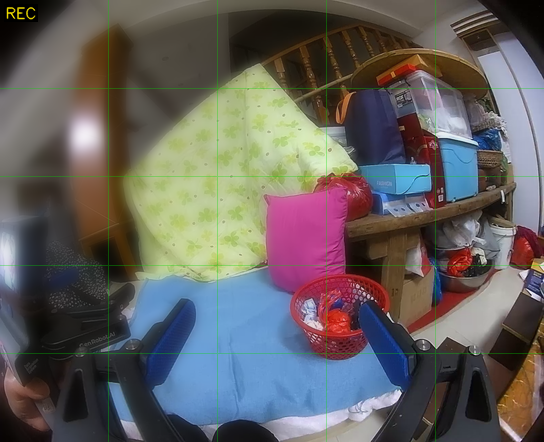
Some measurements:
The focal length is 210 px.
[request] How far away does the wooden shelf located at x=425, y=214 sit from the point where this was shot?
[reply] 66.3 cm
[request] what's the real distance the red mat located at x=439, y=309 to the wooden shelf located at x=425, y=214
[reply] 69.3 cm
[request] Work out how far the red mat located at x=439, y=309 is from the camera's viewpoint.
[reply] 91.5 cm
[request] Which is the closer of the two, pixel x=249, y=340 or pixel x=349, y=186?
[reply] pixel x=249, y=340
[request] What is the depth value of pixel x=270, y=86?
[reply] 112.5 cm
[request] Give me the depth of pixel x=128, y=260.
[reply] 111.8 cm
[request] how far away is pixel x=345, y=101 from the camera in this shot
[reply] 69.2 cm
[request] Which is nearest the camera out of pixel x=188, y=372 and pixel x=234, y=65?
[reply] pixel x=188, y=372
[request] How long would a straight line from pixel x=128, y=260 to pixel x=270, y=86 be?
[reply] 148.7 cm
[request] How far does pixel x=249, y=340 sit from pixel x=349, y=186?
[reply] 59.0 cm
